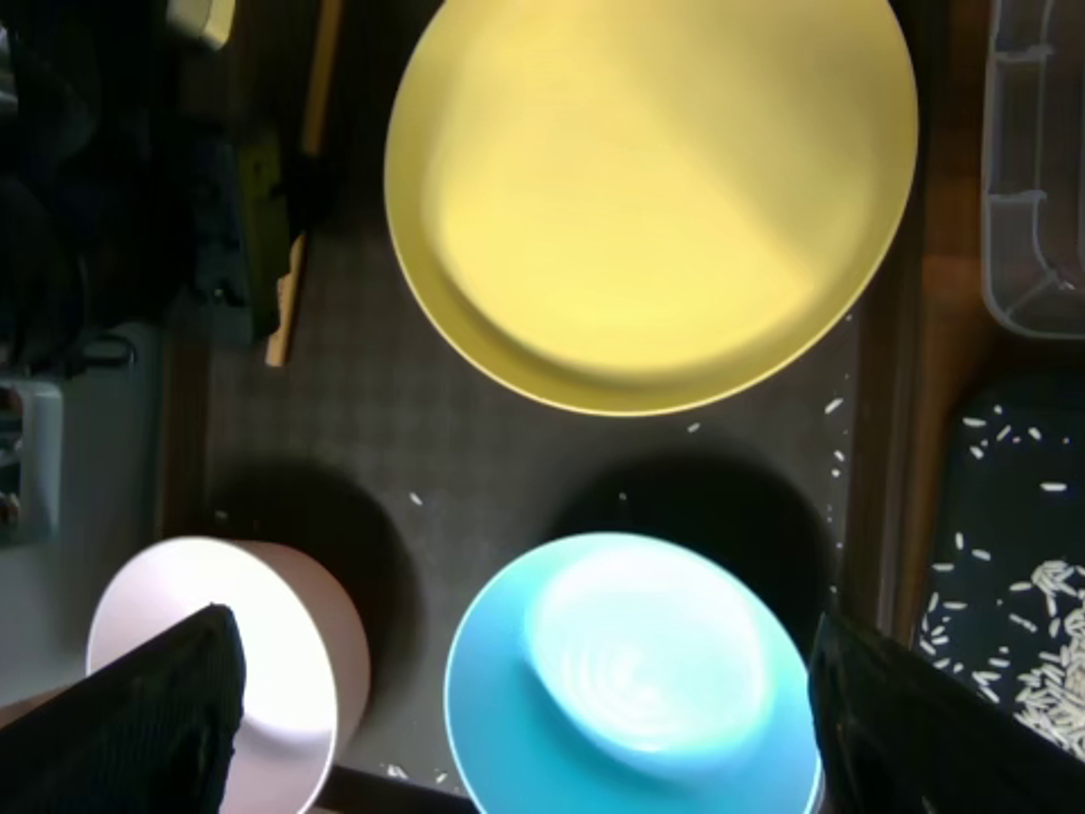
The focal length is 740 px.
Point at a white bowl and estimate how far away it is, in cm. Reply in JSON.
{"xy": [191, 586], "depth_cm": 31.0}
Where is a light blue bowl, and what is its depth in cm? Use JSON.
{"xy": [627, 704], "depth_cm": 27.5}
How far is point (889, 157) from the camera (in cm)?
23.4
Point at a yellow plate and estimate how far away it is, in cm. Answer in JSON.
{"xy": [652, 157], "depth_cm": 27.1}
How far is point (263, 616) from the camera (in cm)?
32.3
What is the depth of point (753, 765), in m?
0.248
